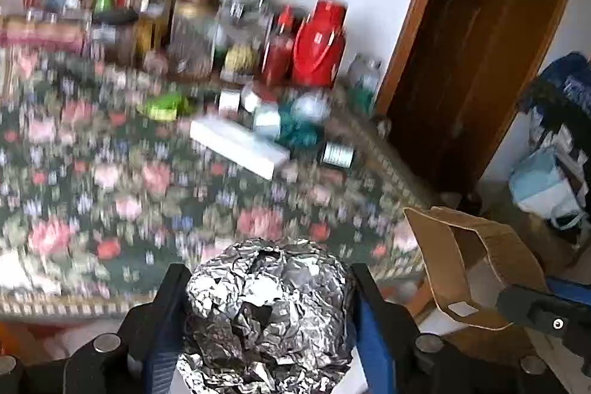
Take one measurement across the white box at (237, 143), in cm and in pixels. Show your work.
True size ≈ 6.0 cm
Endpoints: (229, 160), (247, 127)
Size in pixels = sqrt((247 - 229)^2 + (160 - 127)^2) = 38 px
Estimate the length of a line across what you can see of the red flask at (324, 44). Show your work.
True size ≈ 10.3 cm
Endpoints: (295, 38), (344, 48)
Size in pixels = sqrt((344 - 295)^2 + (48 - 38)^2) = 50 px
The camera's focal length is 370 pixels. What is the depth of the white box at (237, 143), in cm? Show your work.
Depth = focal length * true size / size in pixels = 370 * 6.0 / 38 = 58.4 cm
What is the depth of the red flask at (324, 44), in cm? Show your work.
Depth = focal length * true size / size in pixels = 370 * 10.3 / 50 = 76.2 cm
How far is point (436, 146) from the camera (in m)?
1.984
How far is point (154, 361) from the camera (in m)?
0.073
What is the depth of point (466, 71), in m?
1.690
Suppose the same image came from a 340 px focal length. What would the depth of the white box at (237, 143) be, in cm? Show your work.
Depth = focal length * true size / size in pixels = 340 * 6.0 / 38 = 53.7 cm
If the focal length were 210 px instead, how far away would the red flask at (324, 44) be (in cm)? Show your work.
Depth = focal length * true size / size in pixels = 210 * 10.3 / 50 = 43.3 cm
